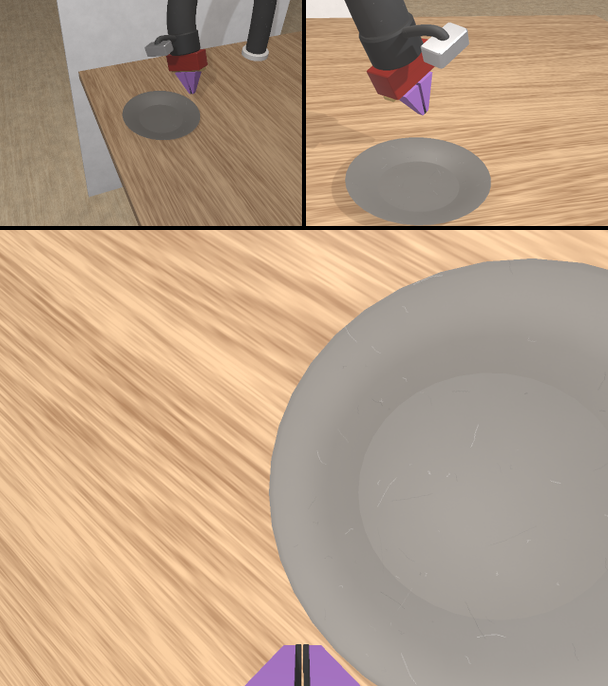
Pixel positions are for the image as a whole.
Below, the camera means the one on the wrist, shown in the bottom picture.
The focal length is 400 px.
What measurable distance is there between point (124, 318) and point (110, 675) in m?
0.25

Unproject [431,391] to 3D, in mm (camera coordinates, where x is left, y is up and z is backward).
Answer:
(-62, 32, -194)

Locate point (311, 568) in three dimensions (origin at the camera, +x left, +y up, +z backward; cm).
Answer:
(-0.4, -5.7, -20.8)

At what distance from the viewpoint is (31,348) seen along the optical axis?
0.983 feet

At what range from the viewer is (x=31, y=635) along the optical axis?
12.40 inches

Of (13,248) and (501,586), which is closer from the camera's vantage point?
(501,586)

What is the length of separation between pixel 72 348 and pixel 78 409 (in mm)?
43

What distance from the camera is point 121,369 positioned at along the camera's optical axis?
26.9cm

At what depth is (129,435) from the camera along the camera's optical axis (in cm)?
26.9

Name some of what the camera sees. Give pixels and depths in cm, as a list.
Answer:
- plate (456,481): 19.2 cm

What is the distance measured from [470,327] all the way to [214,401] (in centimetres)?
14.6

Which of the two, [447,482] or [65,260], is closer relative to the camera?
[447,482]

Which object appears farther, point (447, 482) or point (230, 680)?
point (230, 680)

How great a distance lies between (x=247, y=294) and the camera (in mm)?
232

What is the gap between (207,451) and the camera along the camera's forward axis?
0.811ft

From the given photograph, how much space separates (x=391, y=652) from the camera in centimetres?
19.6

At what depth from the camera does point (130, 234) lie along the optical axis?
26.1cm

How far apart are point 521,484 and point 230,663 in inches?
7.73
